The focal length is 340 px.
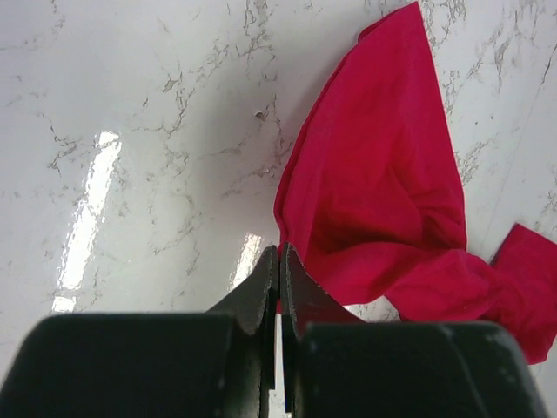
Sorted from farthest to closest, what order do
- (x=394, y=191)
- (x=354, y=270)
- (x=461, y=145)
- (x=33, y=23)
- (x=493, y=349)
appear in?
(x=461, y=145) → (x=394, y=191) → (x=354, y=270) → (x=33, y=23) → (x=493, y=349)

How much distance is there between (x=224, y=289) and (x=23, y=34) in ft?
0.752

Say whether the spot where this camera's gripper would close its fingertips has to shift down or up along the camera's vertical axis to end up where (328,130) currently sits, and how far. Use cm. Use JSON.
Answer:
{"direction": "up", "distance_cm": 8.4}

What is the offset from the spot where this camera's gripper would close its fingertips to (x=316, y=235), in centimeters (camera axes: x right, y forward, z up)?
(3.1, 15.2, -0.4)

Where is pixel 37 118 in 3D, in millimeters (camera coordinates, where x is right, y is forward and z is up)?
(-166, 227, 62)

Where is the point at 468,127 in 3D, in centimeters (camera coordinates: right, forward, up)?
(19.4, 35.4, 8.7)

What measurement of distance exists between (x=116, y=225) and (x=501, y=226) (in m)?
0.409

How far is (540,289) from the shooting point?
428 mm

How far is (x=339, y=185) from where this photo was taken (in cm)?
30.0

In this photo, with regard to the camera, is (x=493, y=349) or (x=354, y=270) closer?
(x=493, y=349)

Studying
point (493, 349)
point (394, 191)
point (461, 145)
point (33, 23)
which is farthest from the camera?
point (461, 145)

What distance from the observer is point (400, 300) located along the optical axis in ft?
1.121

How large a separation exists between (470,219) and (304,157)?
0.239m

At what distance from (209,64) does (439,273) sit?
0.281m

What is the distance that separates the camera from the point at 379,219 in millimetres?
313

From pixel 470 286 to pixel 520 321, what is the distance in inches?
5.39

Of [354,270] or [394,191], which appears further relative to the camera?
[394,191]

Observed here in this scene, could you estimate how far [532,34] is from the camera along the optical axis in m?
0.360

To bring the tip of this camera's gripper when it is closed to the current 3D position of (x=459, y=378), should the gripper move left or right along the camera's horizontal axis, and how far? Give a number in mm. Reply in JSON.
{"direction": "right", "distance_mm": 17}

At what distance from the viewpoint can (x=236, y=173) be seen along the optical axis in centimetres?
28.0

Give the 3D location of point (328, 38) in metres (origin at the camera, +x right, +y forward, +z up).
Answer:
(0.038, 0.285, 0.145)

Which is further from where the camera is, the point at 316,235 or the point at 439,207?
the point at 439,207

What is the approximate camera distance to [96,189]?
9.73 inches

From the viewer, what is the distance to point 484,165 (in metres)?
0.371

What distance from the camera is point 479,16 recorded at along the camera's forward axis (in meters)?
0.333

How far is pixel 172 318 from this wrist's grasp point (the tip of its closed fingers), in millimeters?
116

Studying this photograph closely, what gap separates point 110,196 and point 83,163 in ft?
0.096
